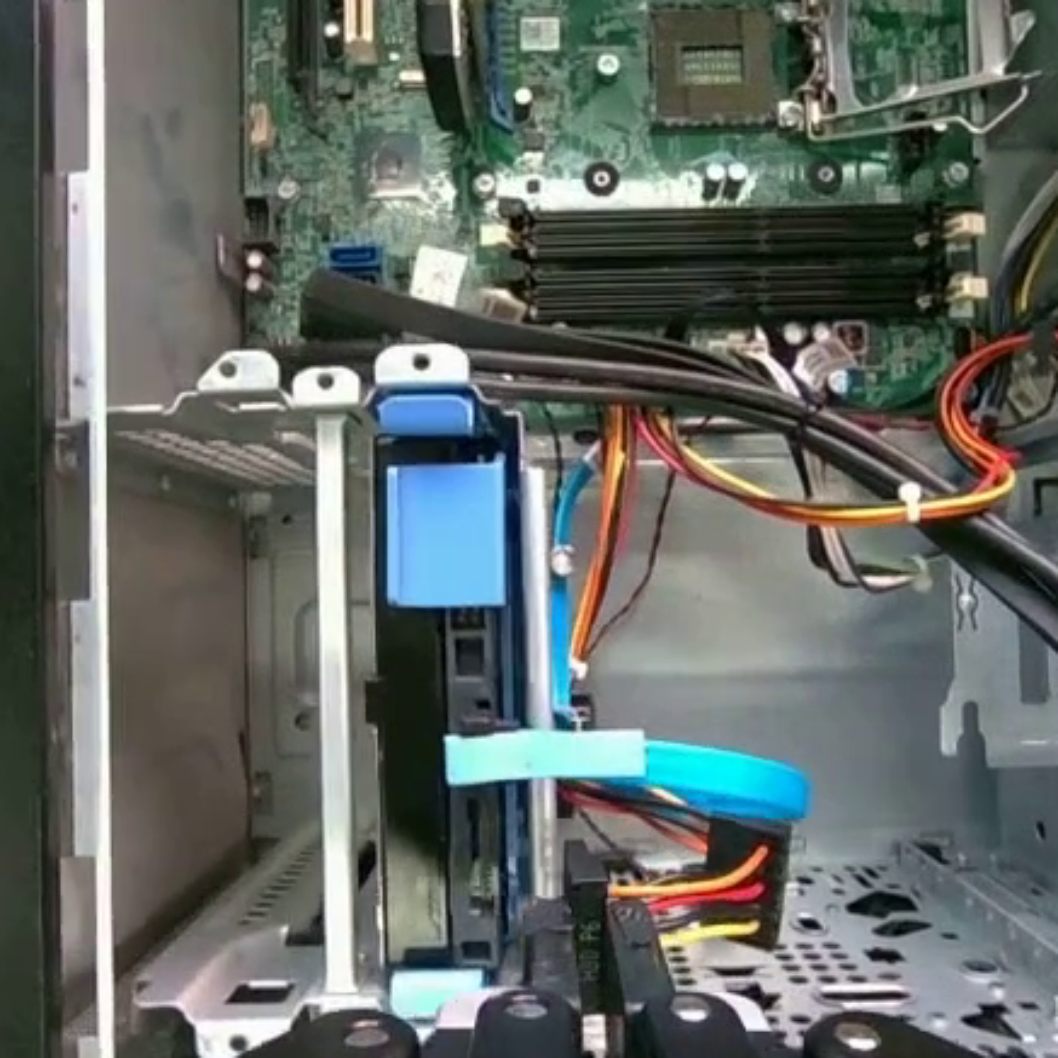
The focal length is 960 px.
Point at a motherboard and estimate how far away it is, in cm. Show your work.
Pixel: (550, 146)
Opposite edges: (245, 188), (974, 188)
Size in pixels = 974 - 245 = 729 px
Real size ≈ 24.5 cm
Depth = focal length · real size / size in pixels = 960 · 24.5 / 729 = 32.3 cm
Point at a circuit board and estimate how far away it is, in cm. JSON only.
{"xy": [352, 170], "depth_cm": 32.1}
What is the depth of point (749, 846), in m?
0.19
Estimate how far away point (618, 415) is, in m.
0.26
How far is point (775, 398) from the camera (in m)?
0.25
